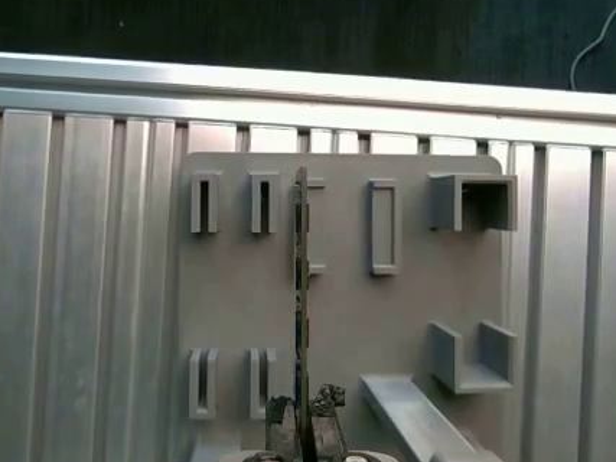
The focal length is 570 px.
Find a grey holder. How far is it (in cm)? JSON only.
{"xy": [488, 376], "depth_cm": 34.0}
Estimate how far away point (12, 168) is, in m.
0.361
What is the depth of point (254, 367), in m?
0.338
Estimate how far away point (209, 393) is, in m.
0.336
